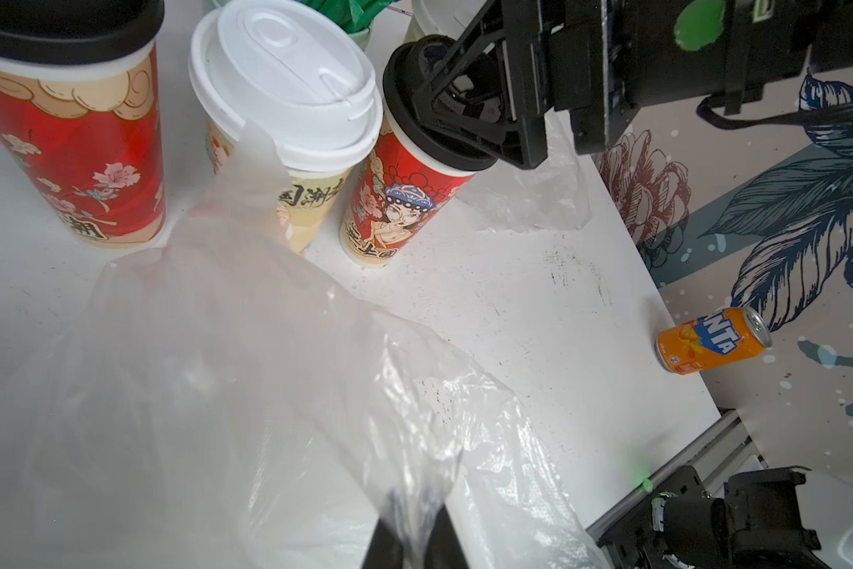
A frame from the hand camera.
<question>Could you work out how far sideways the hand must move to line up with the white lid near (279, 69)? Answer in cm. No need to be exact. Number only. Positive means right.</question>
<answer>-6</answer>
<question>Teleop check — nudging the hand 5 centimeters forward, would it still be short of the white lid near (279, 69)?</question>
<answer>Yes</answer>
